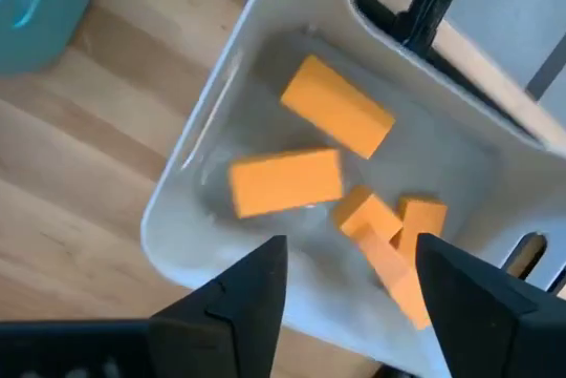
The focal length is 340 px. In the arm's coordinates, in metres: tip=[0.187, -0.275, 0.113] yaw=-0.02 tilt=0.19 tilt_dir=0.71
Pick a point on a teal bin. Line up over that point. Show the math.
Teal bin: pixel (28, 26)
Spot straight below the gripper: (320, 187)
Gap right in the picture ≈ -0.124 m
Gap up in the picture ≈ 0.077 m
Picture right, in the arm's axes = (cos(yaw), sin(yaw)) = (cos(-0.02), sin(-0.02)) = (1.000, -0.020)
Picture up, in the arm's axes = (-sin(yaw), cos(yaw)) = (0.020, 1.000)
Move = gap right × picture right + gap up × picture up = -0.124 × (1.000, -0.020) + 0.077 × (0.020, 1.000) = (-0.122, 0.079) m
Goal = tip + move = (0.187, -0.275) + (-0.122, 0.079) = (0.065, -0.196) m
Length of the move = √((-0.122)² + 0.079²) = 0.145 m
Lined up already (within 0.02 m)? 0.145 ≥ 0.02, so no
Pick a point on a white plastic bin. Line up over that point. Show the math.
White plastic bin: pixel (518, 189)
Spot straight below the gripper: (320, 187)
Gap right in the picture ≈ 0.133 m
Gap up in the picture ≈ -0.007 m
Picture right, in the arm's axes = (cos(yaw), sin(yaw)) = (cos(-0.02), sin(-0.02)) = (1.000, -0.020)
Picture up, in the arm's axes = (-sin(yaw), cos(yaw)) = (0.020, 1.000)
Move = gap right × picture right + gap up × picture up = 0.133 × (1.000, -0.020) + (-0.007) × (0.020, 1.000) = (0.133, -0.010) m
Goal = tip + move = (0.187, -0.275) + (0.133, -0.010) = (0.320, -0.285) m
Length of the move = √(0.133² + (-0.010)²) = 0.133 m
Lined up already (within 0.02 m)? 0.133 ≥ 0.02, so no
